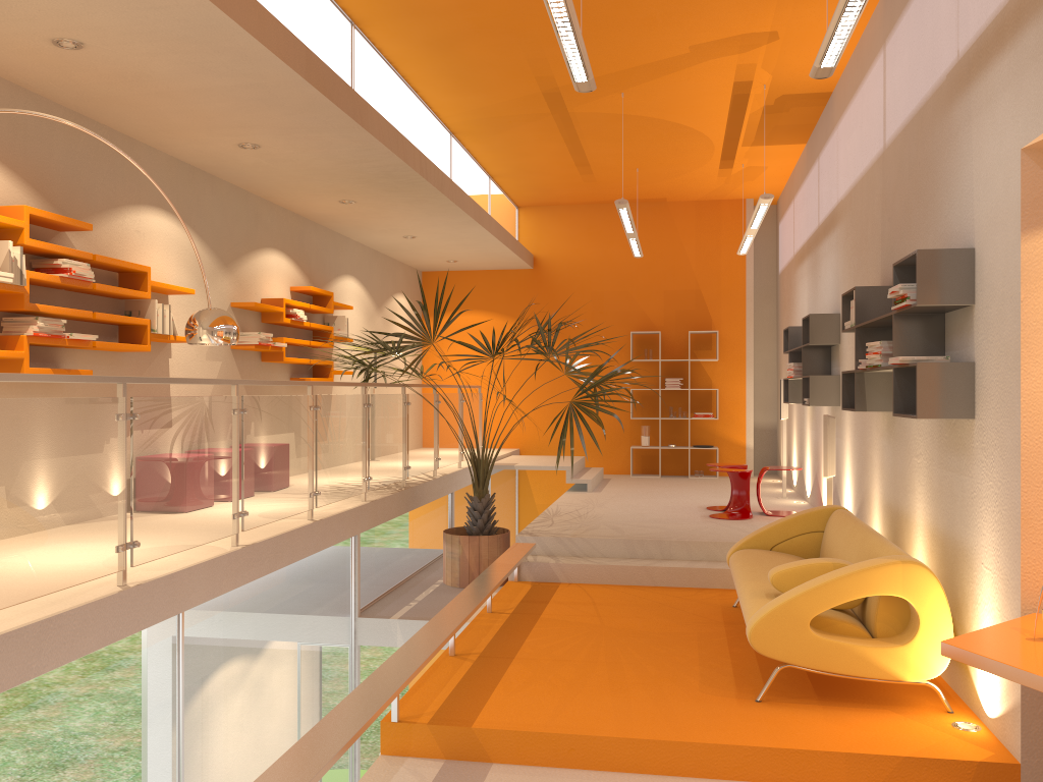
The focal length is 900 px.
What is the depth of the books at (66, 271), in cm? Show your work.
Endpoints: (32, 270), (92, 272)
Actual span ≈ 36.1 cm
Span in pixels = √((92 − 32)² + (272 − 270)²) = 60 px
Distance = focal length × actual span / span in pixels = 900 × 36.1 / 60 = 541.5 cm
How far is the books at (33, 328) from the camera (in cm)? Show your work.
Endpoints: (2, 327), (64, 328)
Actual span ≈ 34.7 cm
Span in pixels = √((64 − 2)² + (328 − 327)²) = 62 px
Distance = focal length × actual span / span in pixels = 900 × 34.7 / 62 = 503.7 cm
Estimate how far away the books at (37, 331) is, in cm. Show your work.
Endpoints: (2, 330), (64, 330)
Actual span ≈ 34.8 cm
Span in pixels = 64 − 2 = 62 px
Distance = focal length × actual span / span in pixels = 900 × 34.8 / 62 = 505.2 cm
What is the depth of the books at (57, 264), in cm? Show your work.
Endpoints: (31, 263), (90, 264)
Actual span ≈ 34.9 cm
Span in pixels = √((90 − 31)² + (264 − 263)²) = 59 px
Distance = focal length × actual span / span in pixels = 900 × 34.9 / 59 = 532.4 cm
